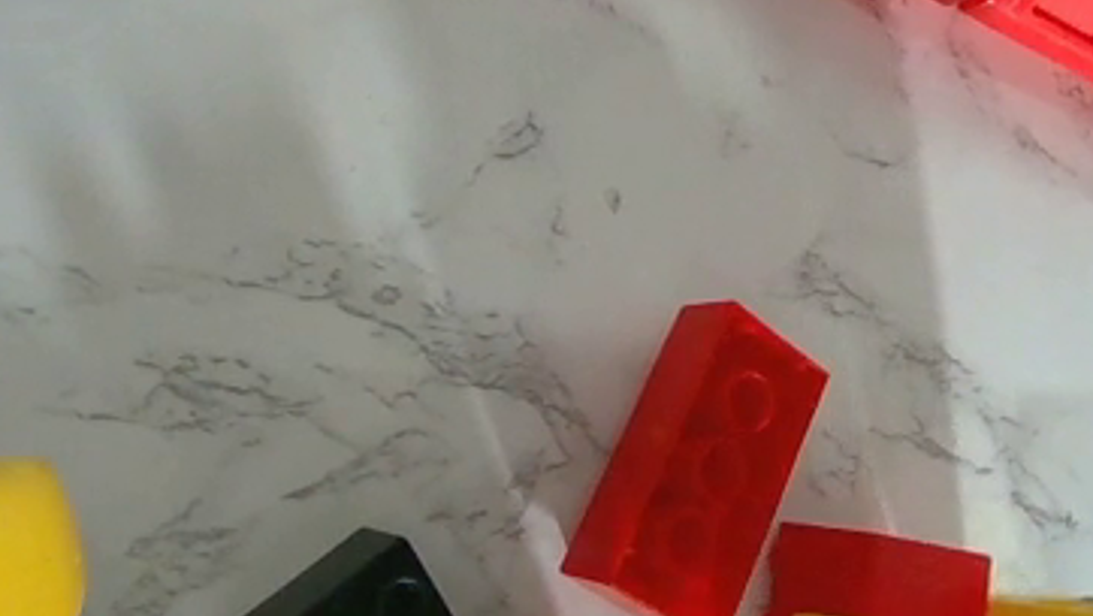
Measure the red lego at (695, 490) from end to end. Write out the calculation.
Physical size ≈ 6.3 cm
Endpoints: (640, 608), (768, 334)
Apparent size = √((768 - 640)² + (608 - 334)²) = 302 px
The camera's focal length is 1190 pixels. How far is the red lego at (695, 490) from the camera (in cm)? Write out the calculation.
Distance = focal length × physical size / apparent size = 1190 × 6.3 / 302 = 24.8 cm
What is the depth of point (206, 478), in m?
0.207
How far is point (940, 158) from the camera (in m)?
0.329
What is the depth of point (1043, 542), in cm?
33.0
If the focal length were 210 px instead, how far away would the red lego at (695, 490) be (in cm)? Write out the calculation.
Distance = focal length × physical size / apparent size = 210 × 6.3 / 302 = 4.4 cm
